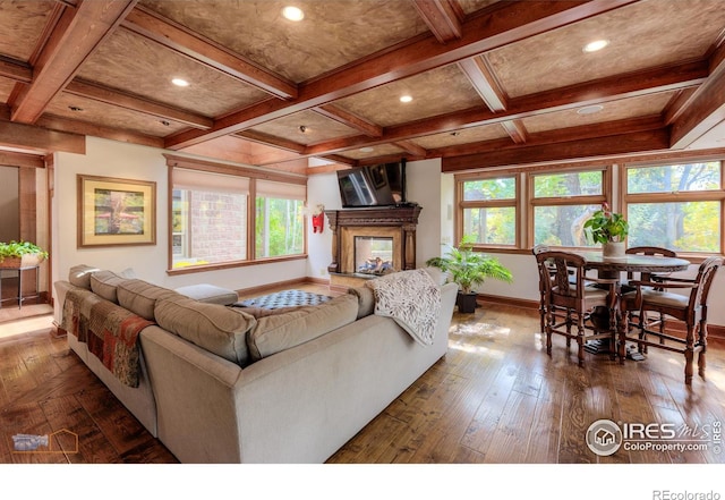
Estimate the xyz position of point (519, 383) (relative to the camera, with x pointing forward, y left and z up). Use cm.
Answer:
(251, -124, -106)

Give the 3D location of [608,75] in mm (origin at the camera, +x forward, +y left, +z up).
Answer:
(2547, -1975, 1398)

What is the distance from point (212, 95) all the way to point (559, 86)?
3103mm

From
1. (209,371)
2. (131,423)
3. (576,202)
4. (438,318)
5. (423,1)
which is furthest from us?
(576,202)

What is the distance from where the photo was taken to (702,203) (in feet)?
12.3

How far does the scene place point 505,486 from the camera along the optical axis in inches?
55.8

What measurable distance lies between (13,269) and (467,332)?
18.8ft

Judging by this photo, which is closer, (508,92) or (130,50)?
(130,50)

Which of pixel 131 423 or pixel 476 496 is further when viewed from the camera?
pixel 131 423

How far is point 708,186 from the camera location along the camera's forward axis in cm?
372

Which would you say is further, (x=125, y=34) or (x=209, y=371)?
(x=125, y=34)

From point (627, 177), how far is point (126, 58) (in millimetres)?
5505

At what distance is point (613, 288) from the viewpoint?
9.47 ft

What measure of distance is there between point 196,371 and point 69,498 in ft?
2.56

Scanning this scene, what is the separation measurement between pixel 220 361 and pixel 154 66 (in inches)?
93.4

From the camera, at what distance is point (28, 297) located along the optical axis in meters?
4.80

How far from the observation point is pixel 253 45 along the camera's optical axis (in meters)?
2.13

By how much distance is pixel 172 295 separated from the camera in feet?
6.26

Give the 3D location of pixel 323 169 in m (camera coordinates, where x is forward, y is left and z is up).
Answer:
(6.34, 0.78, 1.60)

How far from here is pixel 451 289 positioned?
9.29ft

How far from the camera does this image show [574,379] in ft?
8.45

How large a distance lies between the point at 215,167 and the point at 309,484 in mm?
4862

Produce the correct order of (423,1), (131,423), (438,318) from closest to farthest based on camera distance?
1. (423,1)
2. (131,423)
3. (438,318)
